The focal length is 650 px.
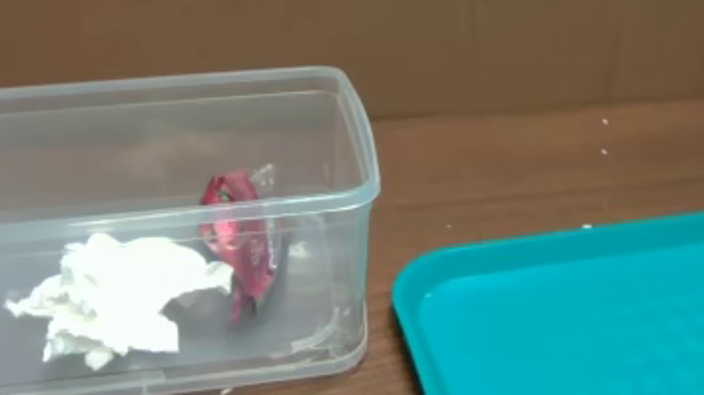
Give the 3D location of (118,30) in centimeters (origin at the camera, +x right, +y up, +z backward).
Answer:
(-20.2, 14.4, -56.3)

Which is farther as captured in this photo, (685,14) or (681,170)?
(685,14)

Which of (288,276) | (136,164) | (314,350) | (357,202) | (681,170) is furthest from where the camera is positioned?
(681,170)

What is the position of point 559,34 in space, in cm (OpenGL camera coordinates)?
(19.4, 15.2, -60.6)

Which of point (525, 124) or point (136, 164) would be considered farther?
point (525, 124)

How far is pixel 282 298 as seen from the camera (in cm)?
31.4

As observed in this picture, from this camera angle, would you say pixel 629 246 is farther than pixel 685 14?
No

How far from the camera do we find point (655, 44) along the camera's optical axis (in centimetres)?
62.1

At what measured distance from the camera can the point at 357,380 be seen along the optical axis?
33.2cm

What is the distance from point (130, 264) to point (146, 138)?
0.173 metres

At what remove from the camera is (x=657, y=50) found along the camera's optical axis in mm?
624

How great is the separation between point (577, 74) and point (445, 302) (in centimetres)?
34.8

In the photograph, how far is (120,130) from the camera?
43.7 cm

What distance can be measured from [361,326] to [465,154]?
26.0 centimetres

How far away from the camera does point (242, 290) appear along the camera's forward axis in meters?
0.307

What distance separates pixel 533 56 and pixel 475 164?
0.480 feet

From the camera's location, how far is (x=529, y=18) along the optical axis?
0.595 meters

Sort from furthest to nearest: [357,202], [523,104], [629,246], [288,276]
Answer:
[523,104] → [629,246] → [288,276] → [357,202]

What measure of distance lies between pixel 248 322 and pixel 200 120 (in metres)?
0.171

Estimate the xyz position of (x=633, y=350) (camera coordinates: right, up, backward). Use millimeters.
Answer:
(149, -81, -339)

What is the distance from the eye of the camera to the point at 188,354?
1.072ft

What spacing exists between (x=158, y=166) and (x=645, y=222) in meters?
0.330

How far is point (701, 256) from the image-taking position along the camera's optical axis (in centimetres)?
41.0
